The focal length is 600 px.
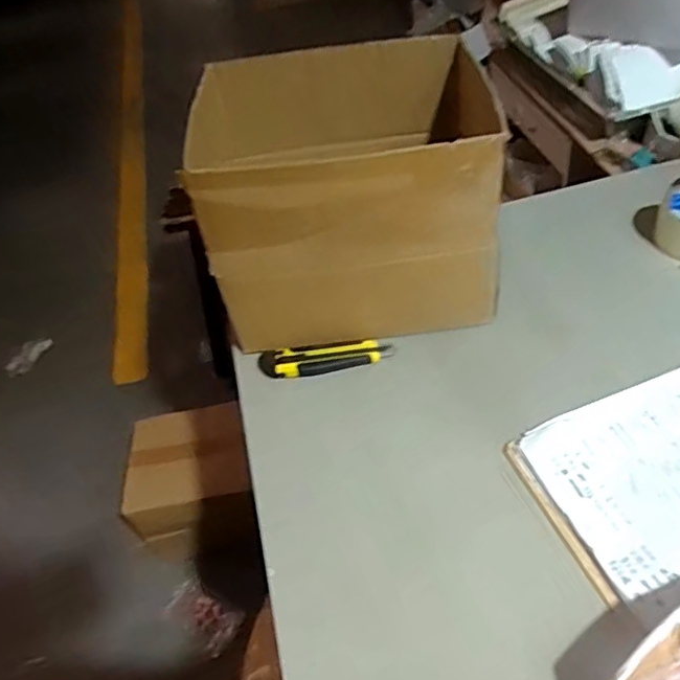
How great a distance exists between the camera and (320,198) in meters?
0.575

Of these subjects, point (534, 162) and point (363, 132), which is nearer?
point (363, 132)

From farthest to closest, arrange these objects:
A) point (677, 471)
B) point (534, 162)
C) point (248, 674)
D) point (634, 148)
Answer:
point (534, 162) > point (248, 674) > point (634, 148) > point (677, 471)

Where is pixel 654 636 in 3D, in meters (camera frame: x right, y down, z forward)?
(0.221, 0.209, 0.398)

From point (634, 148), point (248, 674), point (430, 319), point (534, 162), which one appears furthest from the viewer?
point (534, 162)

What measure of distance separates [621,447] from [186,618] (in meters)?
1.169

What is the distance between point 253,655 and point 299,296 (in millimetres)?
787

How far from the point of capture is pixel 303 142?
0.802 metres

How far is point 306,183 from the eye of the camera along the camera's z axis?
0.563 m

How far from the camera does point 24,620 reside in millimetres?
1664

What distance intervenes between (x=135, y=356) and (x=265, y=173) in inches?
65.40

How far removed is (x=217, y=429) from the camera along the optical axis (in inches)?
55.89

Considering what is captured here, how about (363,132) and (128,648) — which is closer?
(363,132)

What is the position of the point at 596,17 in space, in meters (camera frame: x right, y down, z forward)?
(0.428, -0.538, 0.973)

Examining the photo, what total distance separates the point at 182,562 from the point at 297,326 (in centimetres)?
102.6

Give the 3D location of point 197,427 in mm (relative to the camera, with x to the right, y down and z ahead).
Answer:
(-332, 206, 1453)

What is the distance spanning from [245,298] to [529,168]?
0.845 meters

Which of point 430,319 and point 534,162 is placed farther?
point 534,162

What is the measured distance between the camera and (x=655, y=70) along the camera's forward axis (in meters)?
0.948

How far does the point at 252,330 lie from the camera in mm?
721

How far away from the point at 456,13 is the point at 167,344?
1.441 m

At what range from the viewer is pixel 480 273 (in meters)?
0.639

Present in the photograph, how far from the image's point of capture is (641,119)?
961mm
